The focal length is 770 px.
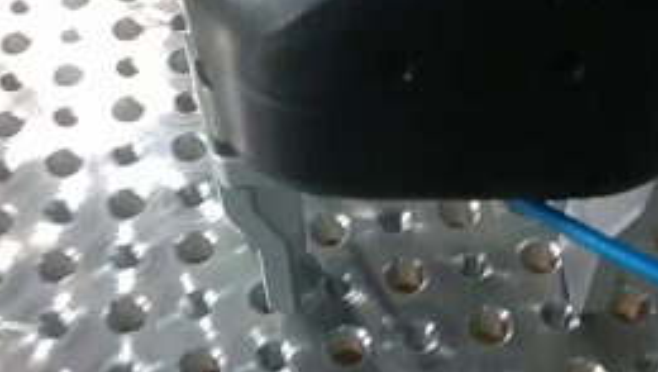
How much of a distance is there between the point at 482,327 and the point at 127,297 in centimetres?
7.2

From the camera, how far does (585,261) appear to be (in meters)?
0.142

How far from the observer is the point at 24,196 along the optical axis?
177 millimetres

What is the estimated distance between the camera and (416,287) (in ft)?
0.513

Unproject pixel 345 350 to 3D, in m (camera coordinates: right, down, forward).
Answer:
(0.003, 0.032, 0.149)

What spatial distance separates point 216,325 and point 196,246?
0.84 inches

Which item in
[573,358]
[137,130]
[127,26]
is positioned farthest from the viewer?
[127,26]

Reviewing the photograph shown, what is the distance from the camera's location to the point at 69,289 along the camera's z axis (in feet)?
0.530

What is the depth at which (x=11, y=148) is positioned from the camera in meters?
0.186

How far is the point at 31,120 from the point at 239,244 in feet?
0.211

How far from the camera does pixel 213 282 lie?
0.523 ft

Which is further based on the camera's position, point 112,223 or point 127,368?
point 112,223

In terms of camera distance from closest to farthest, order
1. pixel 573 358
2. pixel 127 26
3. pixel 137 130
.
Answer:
pixel 573 358
pixel 137 130
pixel 127 26

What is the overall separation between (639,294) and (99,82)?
0.446 ft

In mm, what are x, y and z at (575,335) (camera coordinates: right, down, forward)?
(48, 29, 145)

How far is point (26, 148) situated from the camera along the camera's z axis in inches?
7.32

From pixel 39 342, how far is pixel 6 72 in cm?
7.9

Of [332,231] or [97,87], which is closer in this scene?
[332,231]

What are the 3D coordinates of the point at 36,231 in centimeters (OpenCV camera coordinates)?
(-6.3, 1.0, 17.1)

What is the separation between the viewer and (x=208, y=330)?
0.153m

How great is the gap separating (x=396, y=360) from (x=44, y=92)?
0.367 ft

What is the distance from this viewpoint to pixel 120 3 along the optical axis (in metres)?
0.214

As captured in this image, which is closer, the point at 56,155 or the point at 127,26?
the point at 56,155
